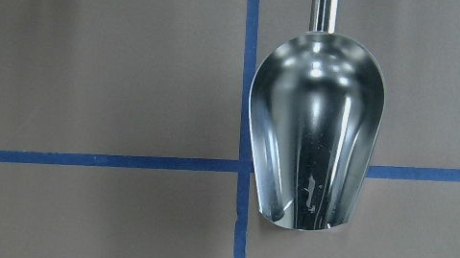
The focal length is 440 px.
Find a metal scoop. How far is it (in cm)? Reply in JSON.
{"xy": [316, 107], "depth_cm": 32.0}
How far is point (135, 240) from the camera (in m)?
0.37
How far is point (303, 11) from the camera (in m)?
0.36
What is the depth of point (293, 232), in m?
0.36
